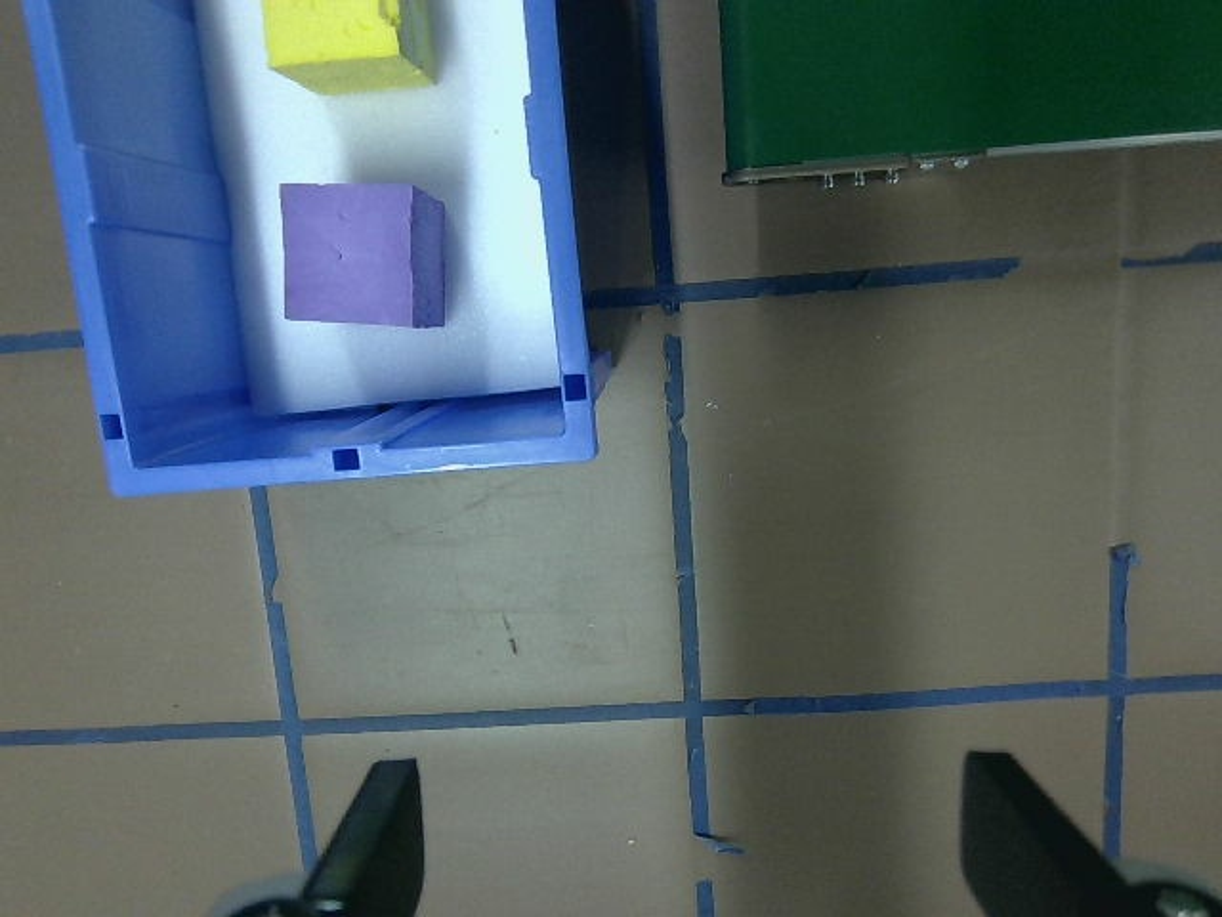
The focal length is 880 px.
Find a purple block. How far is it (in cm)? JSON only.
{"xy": [363, 243], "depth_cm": 38.7}
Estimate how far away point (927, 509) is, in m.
0.487
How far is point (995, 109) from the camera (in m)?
0.381
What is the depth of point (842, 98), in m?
0.383
